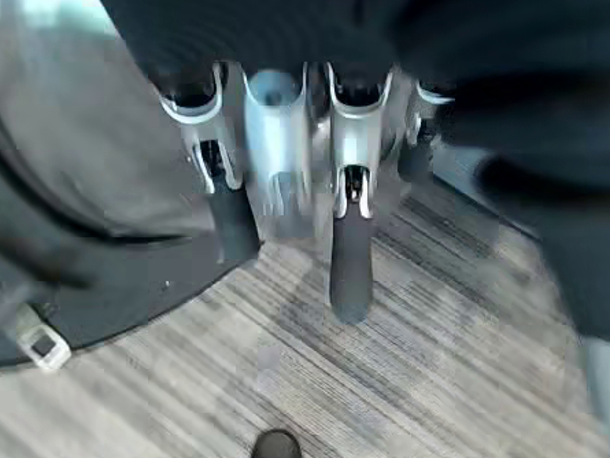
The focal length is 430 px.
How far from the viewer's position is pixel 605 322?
6.8 centimetres

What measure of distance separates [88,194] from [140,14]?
93 millimetres

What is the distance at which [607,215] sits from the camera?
5.7 cm

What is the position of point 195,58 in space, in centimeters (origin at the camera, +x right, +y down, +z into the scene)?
(-1.8, -2.8, 7.4)

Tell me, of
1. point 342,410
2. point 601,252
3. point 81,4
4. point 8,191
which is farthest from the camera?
point 342,410

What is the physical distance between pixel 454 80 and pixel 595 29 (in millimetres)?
21

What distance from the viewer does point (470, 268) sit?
56.8 centimetres

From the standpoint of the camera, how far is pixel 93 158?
0.137 m

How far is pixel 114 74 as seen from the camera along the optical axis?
11.8 centimetres

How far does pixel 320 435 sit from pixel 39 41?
506 mm

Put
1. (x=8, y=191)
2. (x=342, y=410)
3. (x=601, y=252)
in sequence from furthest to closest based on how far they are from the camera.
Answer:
(x=342, y=410) → (x=8, y=191) → (x=601, y=252)

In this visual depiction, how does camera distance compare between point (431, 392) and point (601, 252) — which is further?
point (431, 392)

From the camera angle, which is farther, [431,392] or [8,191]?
[431,392]

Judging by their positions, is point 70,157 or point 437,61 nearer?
point 437,61

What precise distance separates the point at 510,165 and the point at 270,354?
0.505 meters

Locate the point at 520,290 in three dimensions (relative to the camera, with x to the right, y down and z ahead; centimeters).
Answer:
(29.1, 8.3, 55.9)

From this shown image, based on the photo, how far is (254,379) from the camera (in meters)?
0.529

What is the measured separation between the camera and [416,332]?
0.541 m

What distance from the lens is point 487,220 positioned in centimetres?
58.9

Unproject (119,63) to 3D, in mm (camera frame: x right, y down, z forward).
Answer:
(-48, -43, 117)

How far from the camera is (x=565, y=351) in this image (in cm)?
53.4

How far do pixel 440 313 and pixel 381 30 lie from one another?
0.529m

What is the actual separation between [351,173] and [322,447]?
486 millimetres
